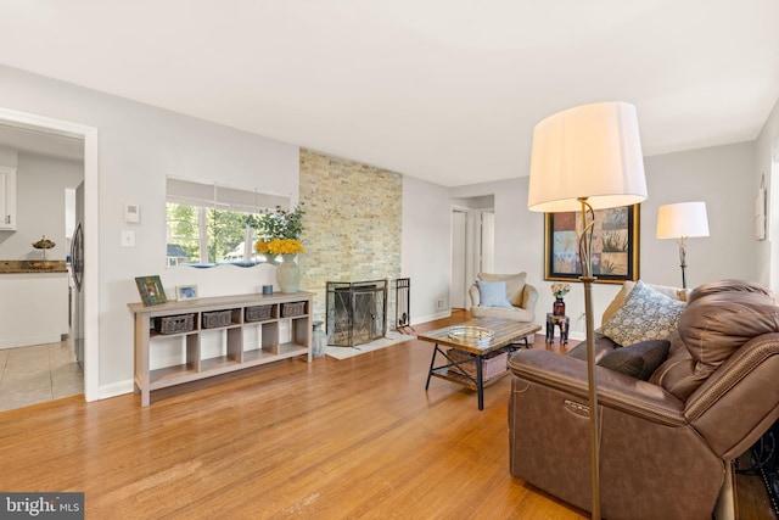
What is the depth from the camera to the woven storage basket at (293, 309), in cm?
361.3
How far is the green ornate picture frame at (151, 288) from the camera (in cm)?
285.2
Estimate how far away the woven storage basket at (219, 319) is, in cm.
305.7
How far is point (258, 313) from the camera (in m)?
3.344
